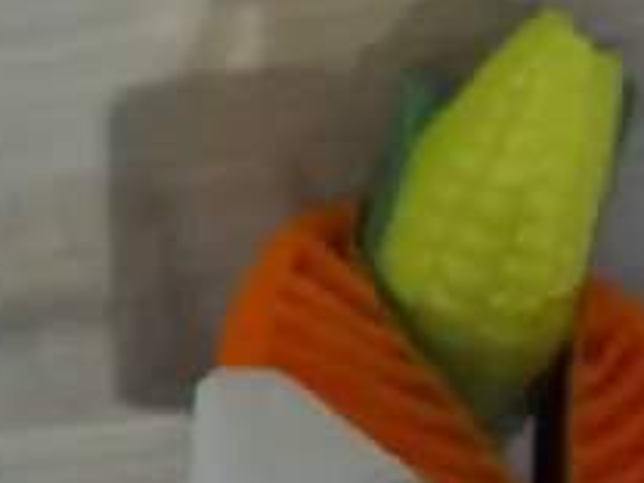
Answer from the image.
> I'm checking: the spot at (165, 187) further than 42 cm from the camera?
A) No
B) Yes
A
> I'm checking: the spot at (428, 317) further than 31 cm from the camera?
A) No
B) Yes
A
> I'm checking: the spot at (475, 335) further than 40 cm from the camera?
A) Yes
B) No
B
> I'm checking: the yellow corn cob at (509, 208) further than 8 cm from the camera?
A) No
B) Yes
B
> I'm checking: the spot at (162, 252) further than 14 cm from the camera?
A) No
B) Yes
B
> I'm checking: the spot at (212, 357) further than 30 cm from the camera?
A) Yes
B) No
B
> depth of the spot at (626, 20)
A) 19 cm
B) 11 cm
A
> What distance is there between the yellow corn cob at (509, 208) and the spot at (165, 187)?
A) 10 cm
B) 3 cm
C) 2 cm
D) 6 cm
D
